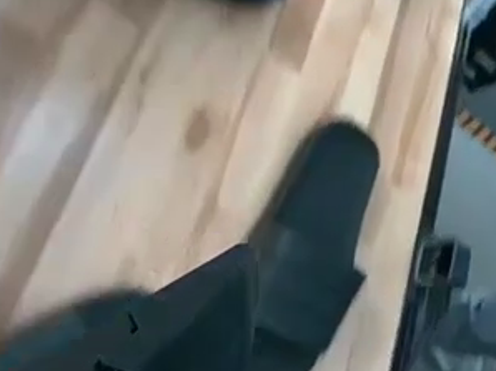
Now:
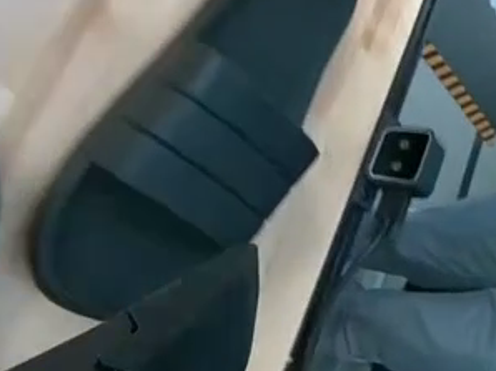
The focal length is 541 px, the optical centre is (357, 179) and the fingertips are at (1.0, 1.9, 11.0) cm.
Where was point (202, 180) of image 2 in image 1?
[293, 311]
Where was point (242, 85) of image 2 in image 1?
[306, 246]
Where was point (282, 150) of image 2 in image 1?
[338, 283]
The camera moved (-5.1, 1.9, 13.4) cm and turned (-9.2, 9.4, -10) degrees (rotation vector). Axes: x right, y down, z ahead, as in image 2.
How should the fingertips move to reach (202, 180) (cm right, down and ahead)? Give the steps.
Same point in image 1: (293, 311)
Lens distortion: small, but the parallax is too slight for a reliable depth
Estimated depth ≈ 25.7 cm
Right of the camera = (x - centre x) × depth / focal length = (202 - 357) × 25.7 / 541 = -7.4 cm
Down from the camera = (y - centre y) × depth / focal length = (180 - 179) × 25.7 / 541 = 0.0 cm
From the fingertips = (right, down, depth) - fingertips = (-7.4, 0.0, 25.7) - (1.0, 1.9, 11.0) = (-8.4, -1.9, 14.7) cm
Would closing now pinch that exact spot? no
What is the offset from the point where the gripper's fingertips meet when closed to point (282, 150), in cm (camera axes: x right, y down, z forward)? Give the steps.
Same point in image 1: (338, 283)
Lens distortion: small
With the camera's turn undone = (338, 283) rotated by (9.2, -9.4, 10) degrees = (239, 184)
Shift in x = 239 - 282 = -43 px
Pixels from centre = 239 - 357 = -118 px
Depth = (focal length × move right - pixels from centre × move ahead) / shift = (541 × (-5.1) - (-118) × 13.4) / (-43) = (-2759.1 - (-1581.2)) / (-43) = -1177.9 / (-43) = 27.4 cm
Right of the camera = (x - centre x) × depth / focal length = (282 - 357) × 27.4 / 541 = -3.8 cm
Down from the camera = (y - centre y) × depth / focal length = (150 - 179) × 27.4 / 541 = -1.5 cm
From the fingertips = (right, down, depth) - fingertips = (-3.8, -1.5, 27.4) - (1.0, 1.9, 11.0) = (-4.8, -3.4, 16.4) cm
Would closing now pinch that exact spot? no
